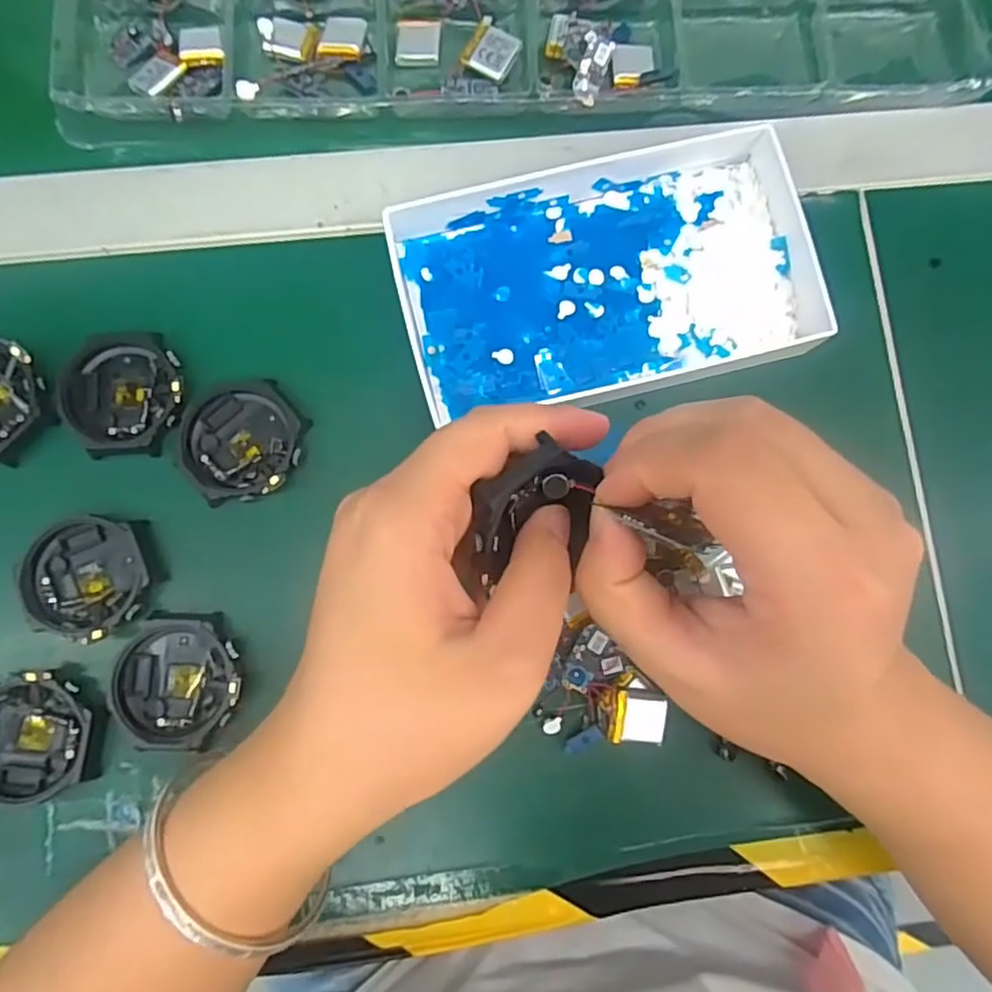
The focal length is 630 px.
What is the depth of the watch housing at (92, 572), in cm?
26.1
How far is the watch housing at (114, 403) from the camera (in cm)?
27.1
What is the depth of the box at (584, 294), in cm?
27.9
